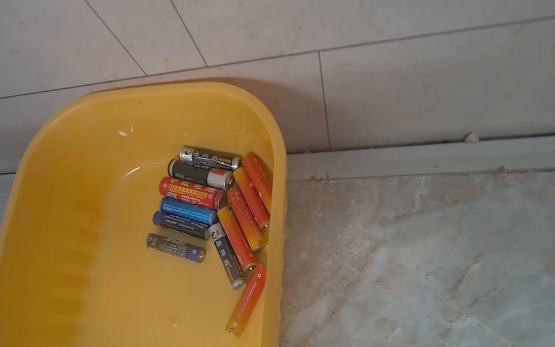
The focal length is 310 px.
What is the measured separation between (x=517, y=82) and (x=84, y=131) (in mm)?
259

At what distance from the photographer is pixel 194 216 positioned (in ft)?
0.732

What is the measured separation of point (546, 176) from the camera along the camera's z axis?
185mm

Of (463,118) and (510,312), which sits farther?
(463,118)

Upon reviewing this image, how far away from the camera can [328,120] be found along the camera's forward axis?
0.209 metres

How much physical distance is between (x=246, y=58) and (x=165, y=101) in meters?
0.056

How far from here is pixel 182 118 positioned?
0.673 ft

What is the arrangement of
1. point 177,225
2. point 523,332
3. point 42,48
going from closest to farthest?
point 523,332
point 42,48
point 177,225

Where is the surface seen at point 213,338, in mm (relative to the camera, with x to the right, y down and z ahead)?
(-42, 102, 196)

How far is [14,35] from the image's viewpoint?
174 mm

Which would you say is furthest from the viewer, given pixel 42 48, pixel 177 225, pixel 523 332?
pixel 177 225

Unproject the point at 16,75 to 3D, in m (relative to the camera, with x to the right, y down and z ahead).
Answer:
(-0.158, -0.054, 0.199)

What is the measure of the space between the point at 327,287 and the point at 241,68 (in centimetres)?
13.1

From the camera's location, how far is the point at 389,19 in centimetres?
14.8

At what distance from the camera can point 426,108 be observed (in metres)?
0.192

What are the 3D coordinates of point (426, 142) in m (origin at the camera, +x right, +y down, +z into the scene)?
(0.101, -0.018, 0.216)

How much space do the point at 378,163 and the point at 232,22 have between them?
120 mm

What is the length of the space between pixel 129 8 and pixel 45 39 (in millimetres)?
57

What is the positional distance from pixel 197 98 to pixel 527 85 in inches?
7.01

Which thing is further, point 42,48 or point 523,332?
point 42,48

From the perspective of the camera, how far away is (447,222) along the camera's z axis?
0.619 ft

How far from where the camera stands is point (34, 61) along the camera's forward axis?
188mm

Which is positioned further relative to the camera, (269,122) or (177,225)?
(177,225)
